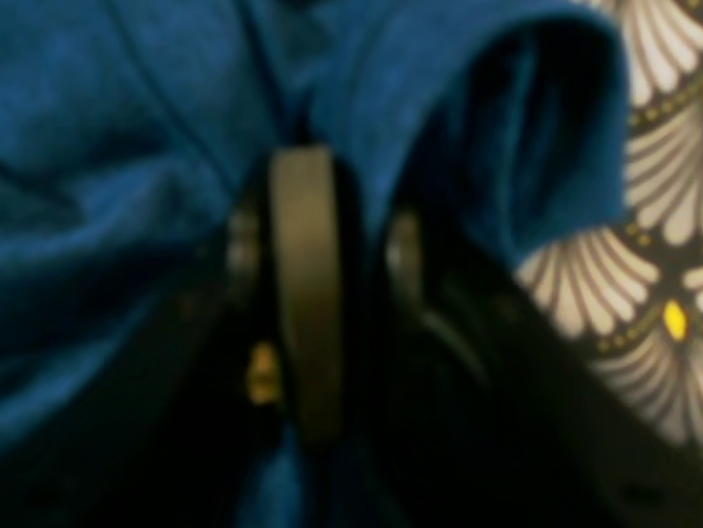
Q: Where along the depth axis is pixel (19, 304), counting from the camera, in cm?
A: Approximately 10.0 centimeters.
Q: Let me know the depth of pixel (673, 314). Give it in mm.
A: Approximately 119 millimeters.
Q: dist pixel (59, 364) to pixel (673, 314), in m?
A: Approximately 0.100 meters.
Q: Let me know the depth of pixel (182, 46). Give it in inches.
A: Approximately 3.8 inches.
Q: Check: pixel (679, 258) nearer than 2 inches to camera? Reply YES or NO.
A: NO.
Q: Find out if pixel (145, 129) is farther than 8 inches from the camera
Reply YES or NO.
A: NO.
